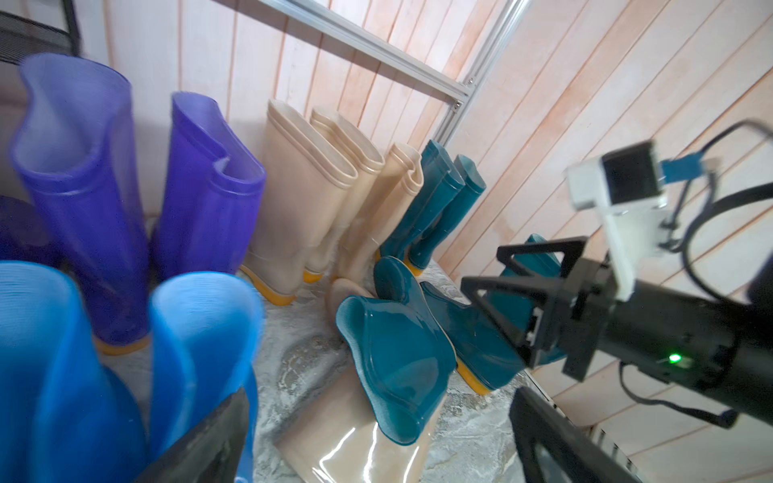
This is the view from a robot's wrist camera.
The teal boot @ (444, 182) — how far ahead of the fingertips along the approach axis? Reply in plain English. Estimated 420 mm.
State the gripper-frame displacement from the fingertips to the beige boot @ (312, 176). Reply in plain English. Head 81 mm to the left, 11 mm up and 265 mm forward.
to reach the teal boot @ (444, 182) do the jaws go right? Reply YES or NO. YES
